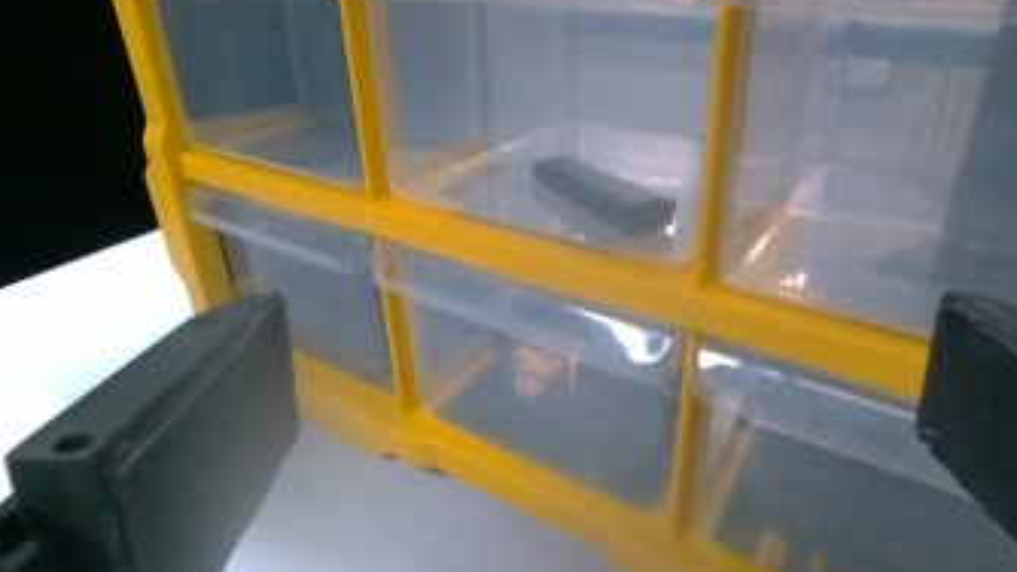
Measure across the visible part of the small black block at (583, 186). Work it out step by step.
Real size ≈ 4.3 cm
Edge pixels: (533, 164), (667, 224)
Size in pixels = √((667 − 533)² + (224 − 164)²) = 147 px
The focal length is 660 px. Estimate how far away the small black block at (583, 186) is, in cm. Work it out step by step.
Depth = focal length × real size ÷ size in pixels = 660 × 4.3 ÷ 147 = 19.3 cm
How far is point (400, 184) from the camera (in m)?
0.23
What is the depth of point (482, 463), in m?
0.25
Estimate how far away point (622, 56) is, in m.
0.17
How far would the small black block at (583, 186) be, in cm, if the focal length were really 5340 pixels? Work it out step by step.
Depth = focal length × real size ÷ size in pixels = 5340 × 4.3 ÷ 147 = 156.2 cm
